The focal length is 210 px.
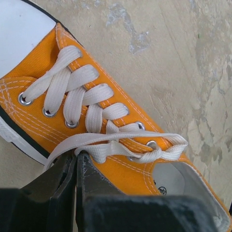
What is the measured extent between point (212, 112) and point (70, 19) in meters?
0.22

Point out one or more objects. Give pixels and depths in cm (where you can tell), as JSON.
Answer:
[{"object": "orange sneaker", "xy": [40, 72], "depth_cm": 12.6}, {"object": "white lace", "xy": [107, 140]}]

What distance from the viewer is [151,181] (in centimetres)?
16.0

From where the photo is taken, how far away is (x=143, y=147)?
141mm

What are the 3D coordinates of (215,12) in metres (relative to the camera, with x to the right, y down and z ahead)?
(0.136, -0.144, 0.309)

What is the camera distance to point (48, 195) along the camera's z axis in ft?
0.22

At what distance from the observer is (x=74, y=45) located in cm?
13.8

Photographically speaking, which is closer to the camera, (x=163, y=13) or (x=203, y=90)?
(x=163, y=13)

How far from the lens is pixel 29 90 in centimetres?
12.0

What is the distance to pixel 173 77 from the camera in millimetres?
257

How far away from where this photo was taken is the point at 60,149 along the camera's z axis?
12.8cm

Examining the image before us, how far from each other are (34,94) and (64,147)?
1.48 inches

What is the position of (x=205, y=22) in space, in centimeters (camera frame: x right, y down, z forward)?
(11.9, -12.5, 29.6)

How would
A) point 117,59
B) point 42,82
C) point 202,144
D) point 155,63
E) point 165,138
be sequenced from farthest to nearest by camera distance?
point 202,144 > point 155,63 > point 117,59 > point 165,138 > point 42,82

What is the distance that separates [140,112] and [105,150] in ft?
0.13

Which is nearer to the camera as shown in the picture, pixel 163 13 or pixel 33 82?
pixel 33 82

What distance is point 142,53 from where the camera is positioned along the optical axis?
0.758 feet

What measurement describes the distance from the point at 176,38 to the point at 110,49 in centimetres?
9.9
